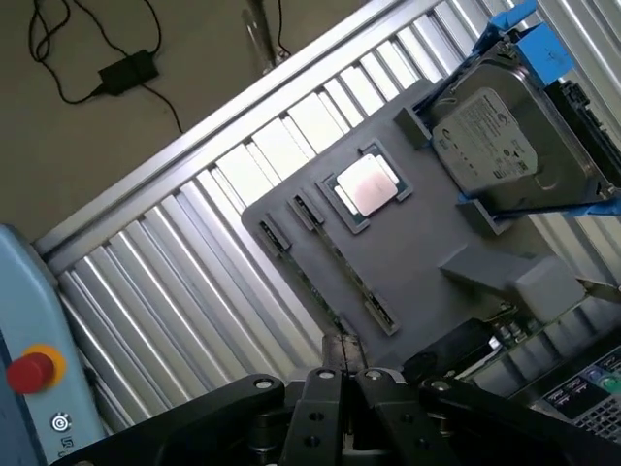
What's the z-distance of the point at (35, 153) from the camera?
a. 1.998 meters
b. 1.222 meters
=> b
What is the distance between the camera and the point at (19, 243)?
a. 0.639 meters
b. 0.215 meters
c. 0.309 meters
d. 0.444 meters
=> c
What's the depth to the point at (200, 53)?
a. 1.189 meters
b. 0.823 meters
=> a
